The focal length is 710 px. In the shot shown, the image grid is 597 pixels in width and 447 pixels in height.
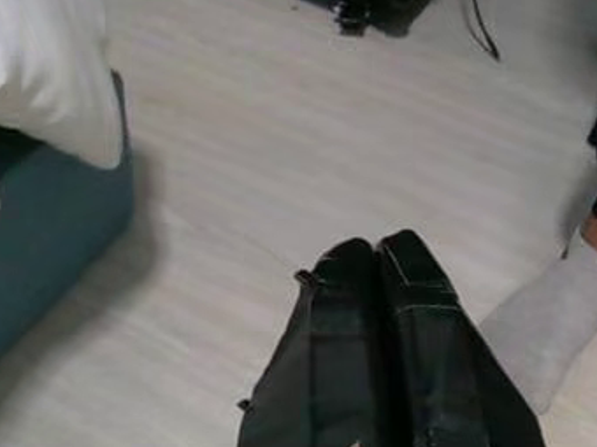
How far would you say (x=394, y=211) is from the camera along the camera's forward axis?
800 millimetres

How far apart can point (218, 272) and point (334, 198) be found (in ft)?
0.532

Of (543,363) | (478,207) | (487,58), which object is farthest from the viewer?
(487,58)

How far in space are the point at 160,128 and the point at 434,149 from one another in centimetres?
33.3

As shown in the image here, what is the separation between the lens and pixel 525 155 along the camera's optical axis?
2.820 ft

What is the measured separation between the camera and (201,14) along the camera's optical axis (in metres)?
1.019

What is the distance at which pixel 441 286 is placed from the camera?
8.4cm

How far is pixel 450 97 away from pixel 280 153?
24.6 centimetres

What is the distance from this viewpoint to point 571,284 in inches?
26.38

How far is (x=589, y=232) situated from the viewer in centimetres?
67.0

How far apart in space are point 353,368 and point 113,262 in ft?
2.260

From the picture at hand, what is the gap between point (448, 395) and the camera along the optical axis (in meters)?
0.071

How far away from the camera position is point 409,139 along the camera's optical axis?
0.869 m

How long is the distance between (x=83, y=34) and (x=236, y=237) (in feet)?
1.135

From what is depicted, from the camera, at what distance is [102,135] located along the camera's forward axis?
0.487 meters

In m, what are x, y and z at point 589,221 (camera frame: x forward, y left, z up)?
(0.673, -0.274, 0.002)

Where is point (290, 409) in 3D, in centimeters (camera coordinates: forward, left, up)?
(7.3, 0.1, -1.9)

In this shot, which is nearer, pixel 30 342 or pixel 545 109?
pixel 30 342

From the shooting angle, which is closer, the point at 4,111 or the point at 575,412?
the point at 4,111

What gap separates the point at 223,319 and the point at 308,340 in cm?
63.1

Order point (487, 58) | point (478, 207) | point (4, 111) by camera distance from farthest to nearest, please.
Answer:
point (487, 58) > point (478, 207) > point (4, 111)

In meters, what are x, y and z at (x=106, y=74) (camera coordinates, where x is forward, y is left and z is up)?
(0.491, 0.133, 0.104)

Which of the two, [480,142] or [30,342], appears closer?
[30,342]
